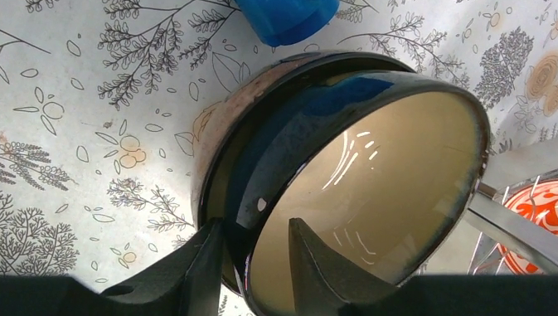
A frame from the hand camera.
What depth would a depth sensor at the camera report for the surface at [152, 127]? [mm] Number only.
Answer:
180
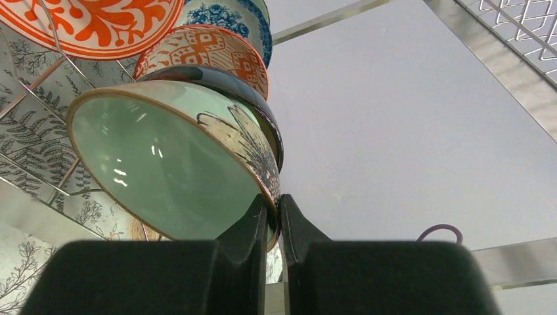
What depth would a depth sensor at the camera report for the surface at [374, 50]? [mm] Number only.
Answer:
595
